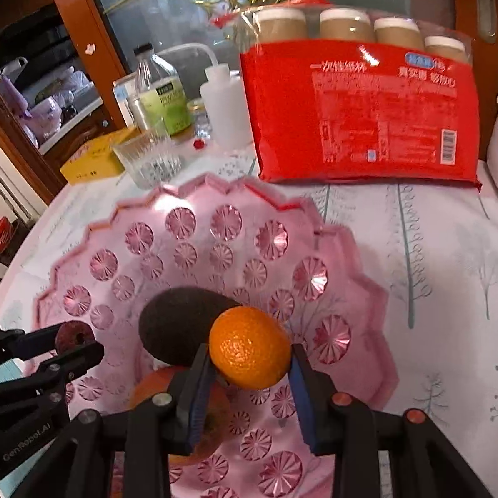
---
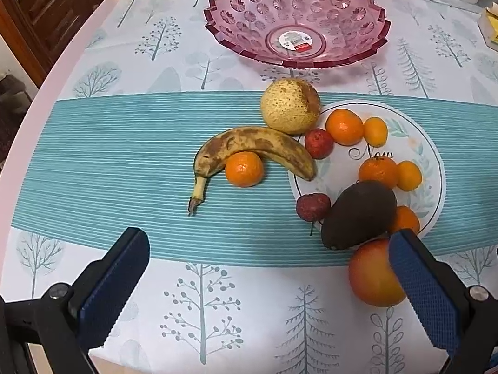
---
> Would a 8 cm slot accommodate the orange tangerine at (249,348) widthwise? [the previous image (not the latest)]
yep
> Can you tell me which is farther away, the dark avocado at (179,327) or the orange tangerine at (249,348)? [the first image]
the dark avocado
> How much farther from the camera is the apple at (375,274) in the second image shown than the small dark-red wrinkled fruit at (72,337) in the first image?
7.0 cm
